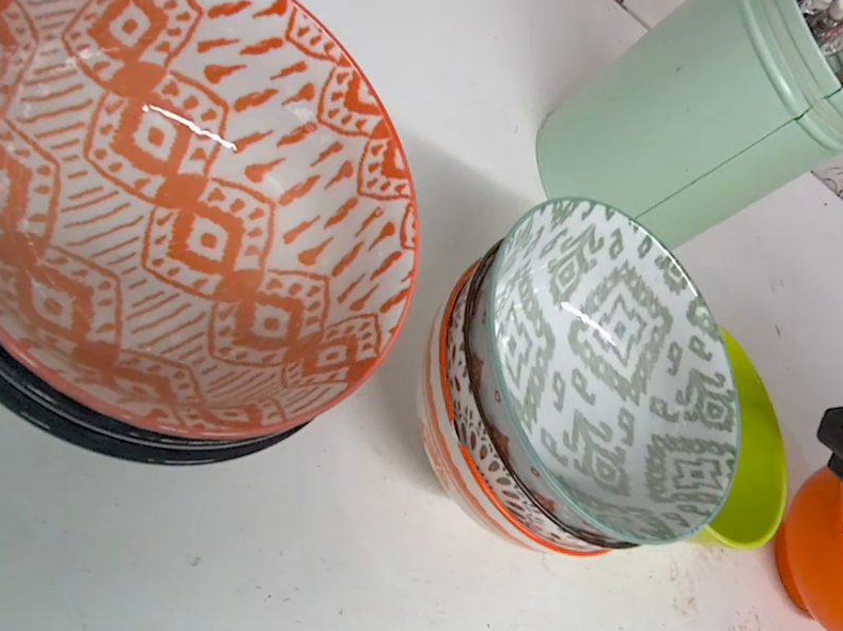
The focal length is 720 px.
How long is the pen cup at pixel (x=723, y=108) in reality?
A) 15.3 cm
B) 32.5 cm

A

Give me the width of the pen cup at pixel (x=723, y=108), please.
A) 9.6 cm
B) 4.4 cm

A

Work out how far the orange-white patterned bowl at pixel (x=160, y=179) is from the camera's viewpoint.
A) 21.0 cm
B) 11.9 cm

A

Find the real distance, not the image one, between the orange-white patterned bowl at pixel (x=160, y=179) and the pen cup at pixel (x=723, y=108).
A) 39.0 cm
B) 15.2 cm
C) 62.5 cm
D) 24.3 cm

D

